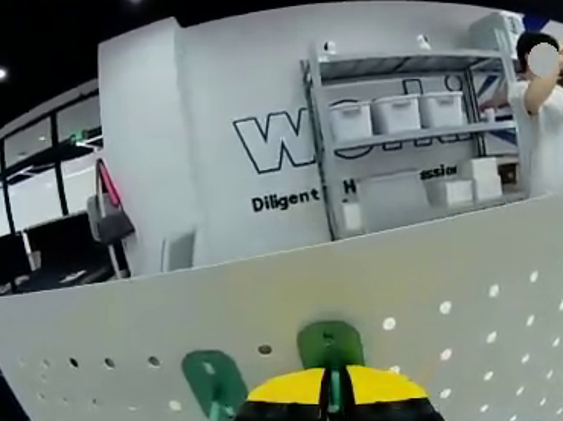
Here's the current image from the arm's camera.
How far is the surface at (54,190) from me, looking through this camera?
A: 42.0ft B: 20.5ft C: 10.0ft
C
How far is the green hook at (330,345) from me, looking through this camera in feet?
0.4ft
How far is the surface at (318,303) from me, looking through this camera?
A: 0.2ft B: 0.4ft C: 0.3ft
B
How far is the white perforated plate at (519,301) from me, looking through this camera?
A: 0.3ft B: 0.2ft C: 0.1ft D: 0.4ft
D
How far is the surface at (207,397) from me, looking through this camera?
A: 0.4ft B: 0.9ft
A
